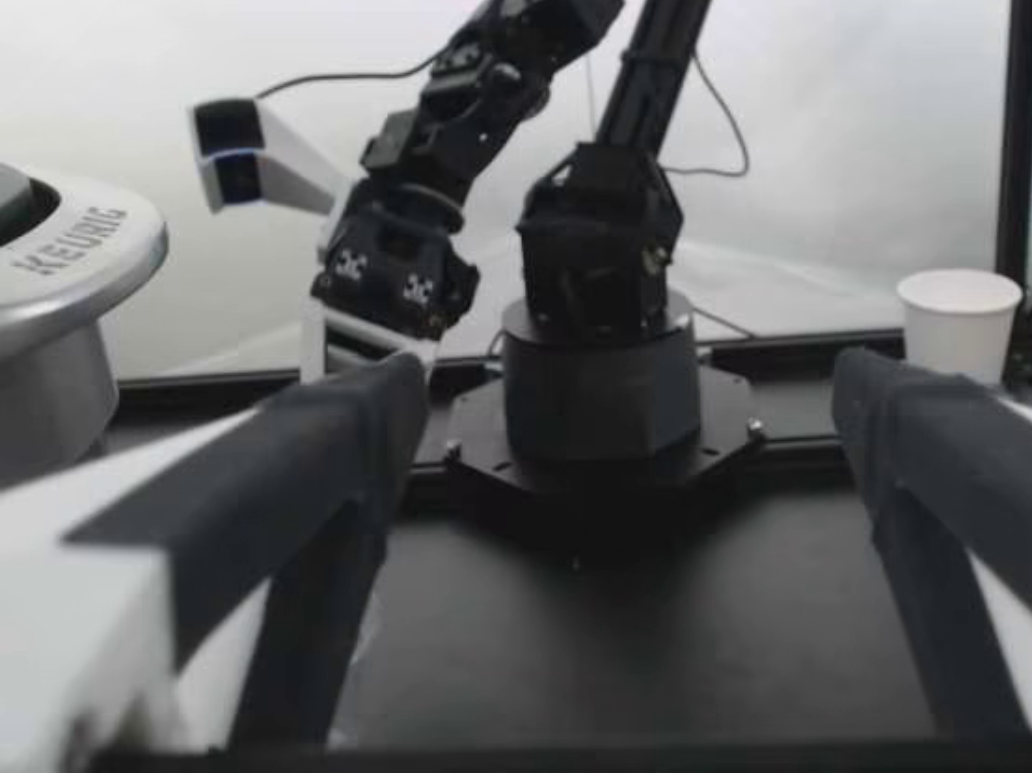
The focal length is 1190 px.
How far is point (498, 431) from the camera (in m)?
0.725
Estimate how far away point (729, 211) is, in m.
1.008
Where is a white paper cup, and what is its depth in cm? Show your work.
Position in the image: (960, 317)
Edge pixels: (903, 307), (1009, 333)
Apparent size = sqrt((1009 - 903)^2 + (333 - 307)^2) = 109 px
Physical size: about 6.7 cm
Depth = focal length * physical size / apparent size = 1190 * 6.7 / 109 = 73.1 cm
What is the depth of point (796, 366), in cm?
83.3
